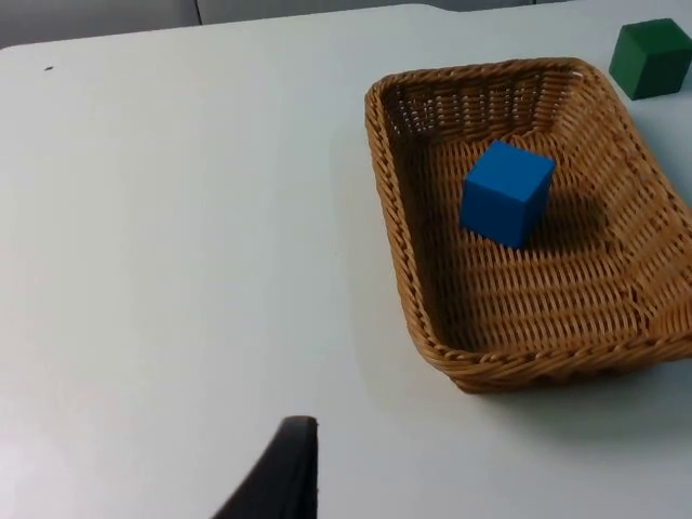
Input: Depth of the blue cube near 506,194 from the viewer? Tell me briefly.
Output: It's about 0.472 meters away.
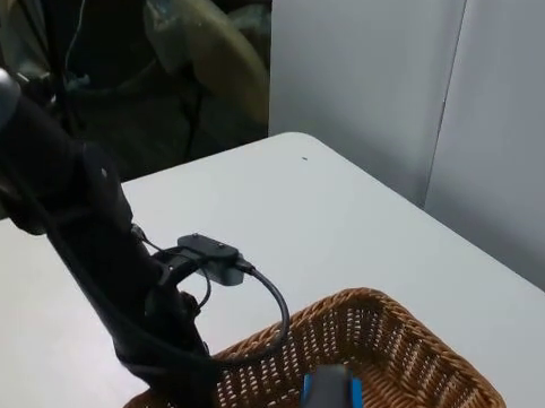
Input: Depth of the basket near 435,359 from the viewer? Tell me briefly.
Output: It's about 0.642 meters away.
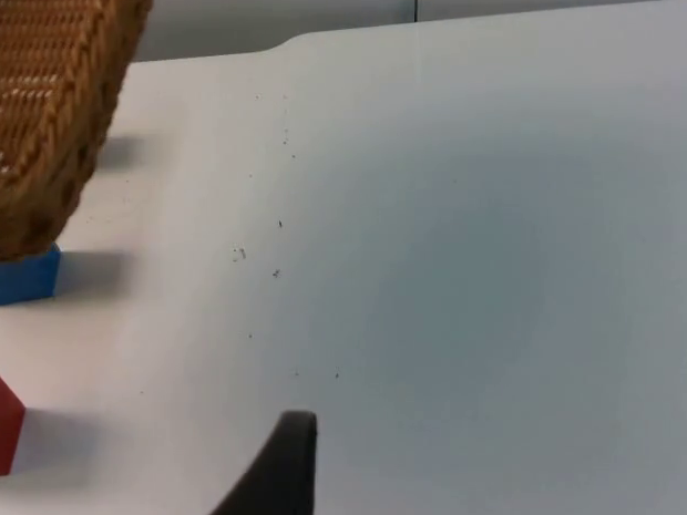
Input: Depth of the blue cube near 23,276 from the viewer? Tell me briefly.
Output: It's about 0.505 meters away.
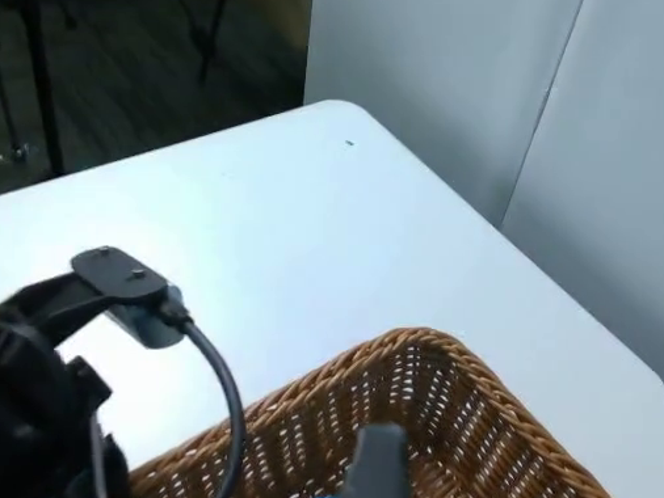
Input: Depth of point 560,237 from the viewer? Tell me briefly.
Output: It's about 0.842 meters away.
